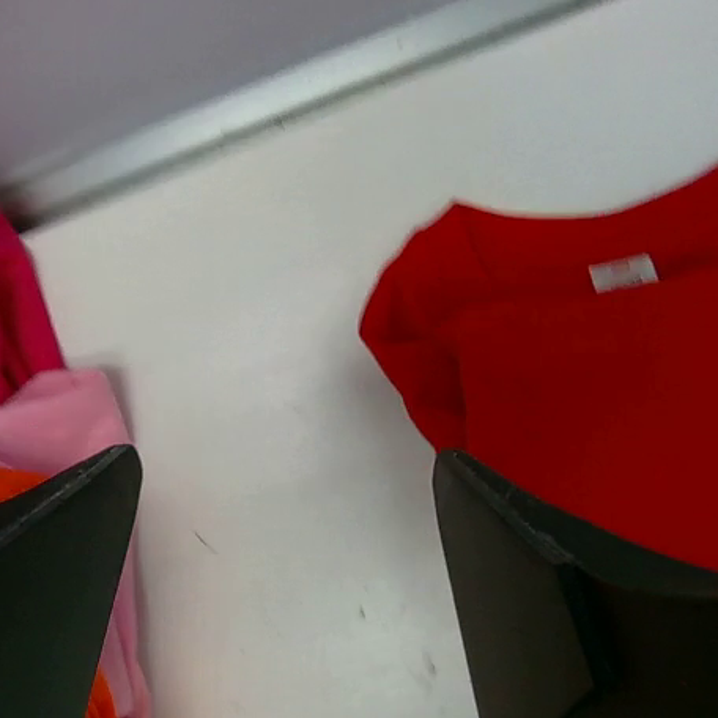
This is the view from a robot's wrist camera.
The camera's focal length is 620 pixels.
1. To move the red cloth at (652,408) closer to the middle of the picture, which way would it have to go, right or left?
Left
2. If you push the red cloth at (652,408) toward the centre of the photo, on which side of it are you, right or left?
Right
